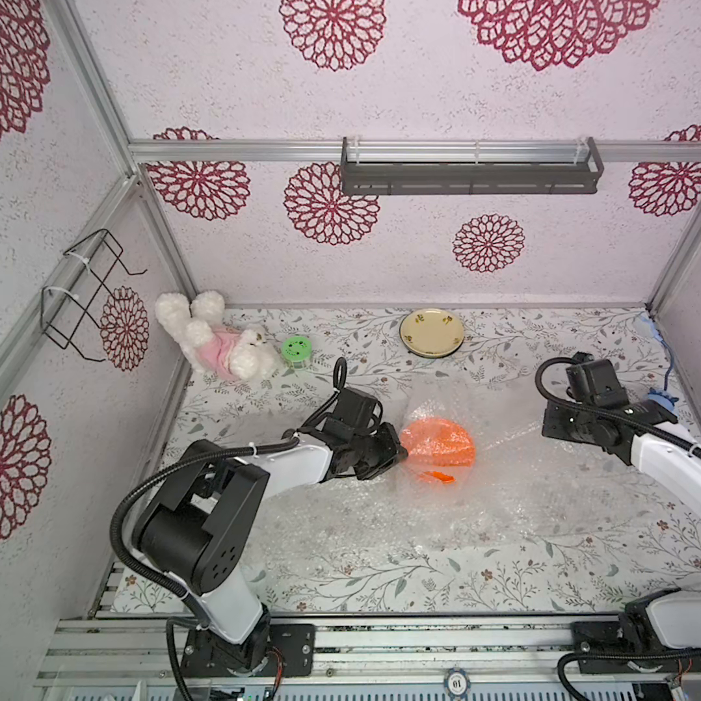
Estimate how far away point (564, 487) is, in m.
0.921
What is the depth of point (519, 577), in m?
0.828
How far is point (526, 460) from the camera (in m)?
0.952
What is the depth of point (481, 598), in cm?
80.6
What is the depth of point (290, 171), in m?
0.998
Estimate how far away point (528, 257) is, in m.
1.173
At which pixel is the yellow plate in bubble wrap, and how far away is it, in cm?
(431, 333), 116.0 cm
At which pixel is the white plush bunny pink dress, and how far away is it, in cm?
(234, 354), 100.3 cm
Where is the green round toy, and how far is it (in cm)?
(294, 348), 109.2 cm
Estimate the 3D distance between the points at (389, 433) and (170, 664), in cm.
46.5
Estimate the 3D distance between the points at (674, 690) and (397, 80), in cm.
107.9
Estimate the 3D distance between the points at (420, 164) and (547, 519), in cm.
70.9
